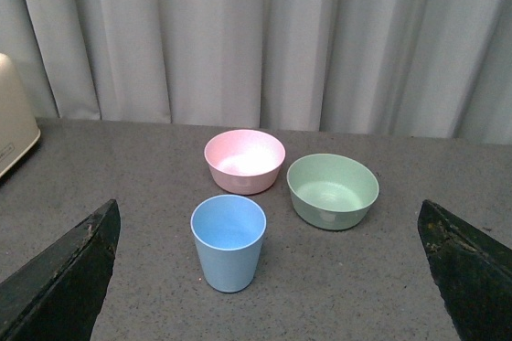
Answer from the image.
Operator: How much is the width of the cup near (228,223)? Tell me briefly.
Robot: I'd put it at 63 mm.
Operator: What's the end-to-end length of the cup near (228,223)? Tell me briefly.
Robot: Maybe 101 mm.
